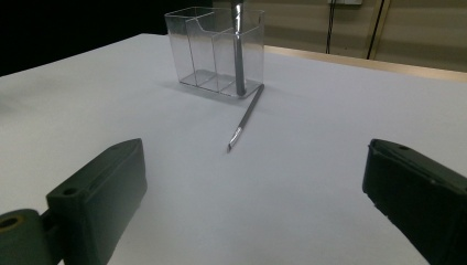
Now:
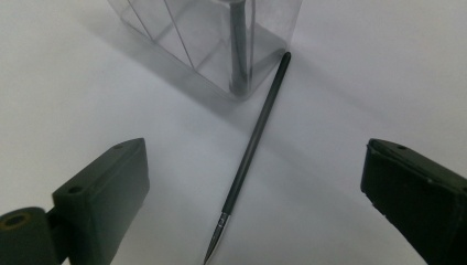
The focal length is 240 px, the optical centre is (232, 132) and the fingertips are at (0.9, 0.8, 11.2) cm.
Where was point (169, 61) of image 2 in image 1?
[205, 93]
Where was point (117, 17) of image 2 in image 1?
[178, 82]
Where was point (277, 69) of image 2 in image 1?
[256, 91]
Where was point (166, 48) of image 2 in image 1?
[205, 87]
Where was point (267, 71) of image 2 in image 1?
[251, 90]
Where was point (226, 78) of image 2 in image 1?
[235, 89]
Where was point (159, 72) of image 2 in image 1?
[200, 96]
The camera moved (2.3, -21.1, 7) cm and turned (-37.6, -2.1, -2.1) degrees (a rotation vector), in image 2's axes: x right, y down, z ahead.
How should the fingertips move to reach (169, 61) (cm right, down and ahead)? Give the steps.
Match in image 1: (205, 93)
Lens distortion: small
Without the rotation = (205, 93) rotated by (37.6, 2.1, 2.1) degrees = (210, -125)
Shift in y = -125 - 61 = -186 px
Pixels from centre = -125 - 132 = -257 px
Depth = (focal length * move down - pixels from centre * move ahead) / shift = (240 * (-21.1) - (-257) * 7) / (-186) = (-5064 - (-1799)) / (-186) = -3265 / (-186) = 17.6 cm
Right of the camera = (x - centre x) * depth / focal length = (169 - 232) * 17.6 / 240 = -4.6 cm
Down from the camera = (y - centre y) * depth / focal length = (61 - 132) * 17.6 / 240 = -5.2 cm
From the fingertips = (right, down, depth) - fingertips = (-4.6, -5.2, 17.6) - (0.9, 0.8, 11.2) = (-5.5, -6.0, 6.4) cm
Would the fingertips close on that exact spot? no
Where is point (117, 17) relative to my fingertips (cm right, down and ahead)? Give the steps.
Match in image 1: (178, 82)
Lens distortion: small
Without the rotation = (178, 82) rotated by (37.6, 2.1, 2.1) degrees = (169, -149)
Shift in y = -149 - 17 = -166 px
Pixels from centre = -149 - 132 = -281 px
Depth = (focal length * move down - pixels from centre * move ahead) / shift = (240 * (-21.1) - (-281) * 7) / (-166) = (-5064 - (-1967)) / (-166) = -3097 / (-166) = 18.7 cm
Right of the camera = (x - centre x) * depth / focal length = (117 - 232) * 18.7 / 240 = -9.0 cm
Down from the camera = (y - centre y) * depth / focal length = (17 - 132) * 18.7 / 240 = -9.0 cm
From the fingertips = (right, down, depth) - fingertips = (-9.0, -9.0, 18.7) - (0.9, 0.8, 11.2) = (-9.9, -9.8, 7.5) cm
Would the fingertips close on that exact spot? no
